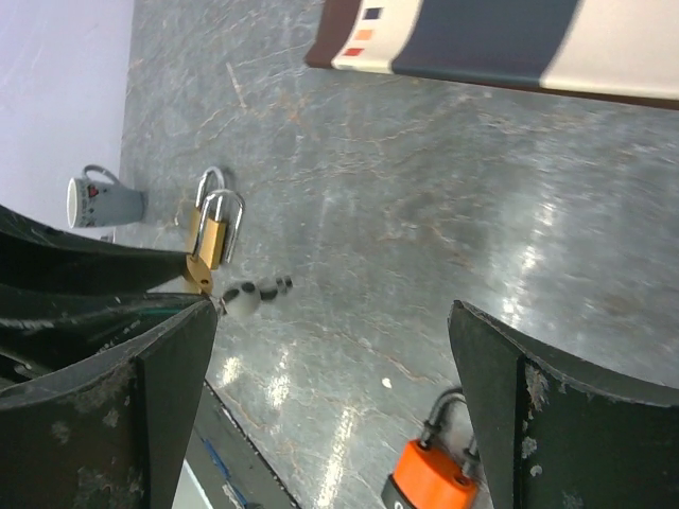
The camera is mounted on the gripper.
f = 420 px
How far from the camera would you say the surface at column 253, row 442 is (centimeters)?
Approx. 39.4 centimeters.
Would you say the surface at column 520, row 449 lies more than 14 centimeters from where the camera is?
No.
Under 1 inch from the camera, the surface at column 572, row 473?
No.
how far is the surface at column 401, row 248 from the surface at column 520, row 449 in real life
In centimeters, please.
Approx. 16.8 centimeters.
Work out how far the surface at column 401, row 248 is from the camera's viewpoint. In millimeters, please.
Approx. 255 millimeters.
